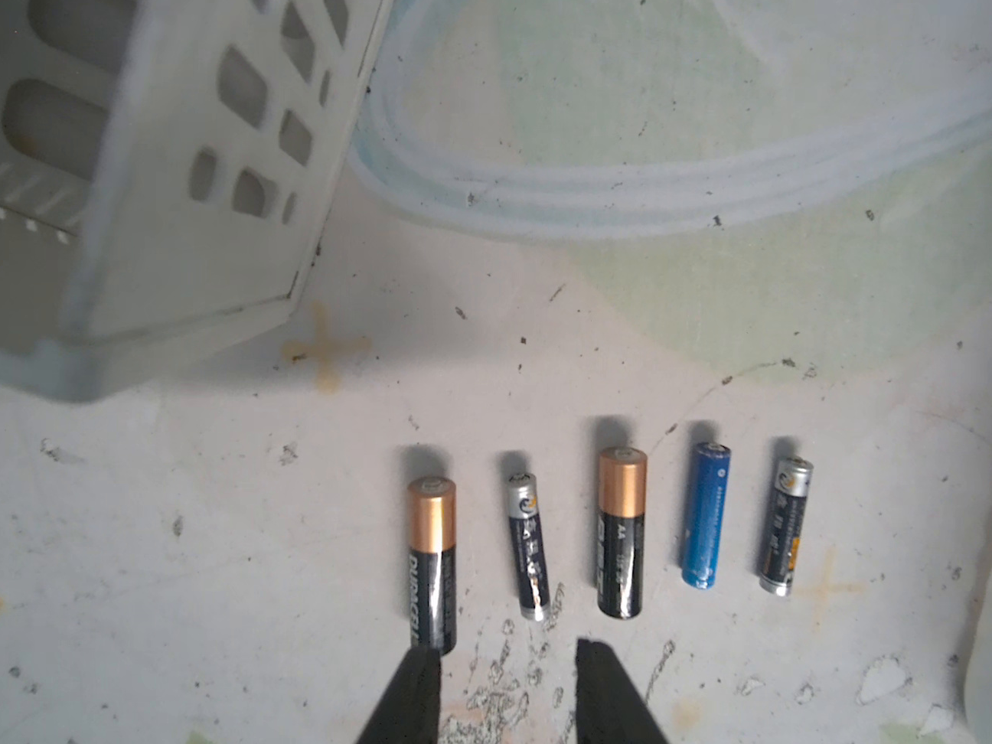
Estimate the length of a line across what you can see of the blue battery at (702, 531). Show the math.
Physical size ≈ 4.5 cm
Endpoints: (697, 587), (712, 443)
Size in pixels = √((712 - 697)² + (587 - 443)²) = 145 px
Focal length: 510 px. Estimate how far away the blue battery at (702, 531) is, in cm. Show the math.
Distance from the camera = focal length × physical size / size in pixels = 510 × 4.5 / 145 = 15.8 cm
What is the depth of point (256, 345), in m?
0.14
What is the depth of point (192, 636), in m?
0.15
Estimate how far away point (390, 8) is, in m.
0.13
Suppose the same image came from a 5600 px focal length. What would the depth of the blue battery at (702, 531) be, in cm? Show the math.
Distance from the camera = focal length × physical size / size in pixels = 5600 × 4.5 / 145 = 173.8 cm
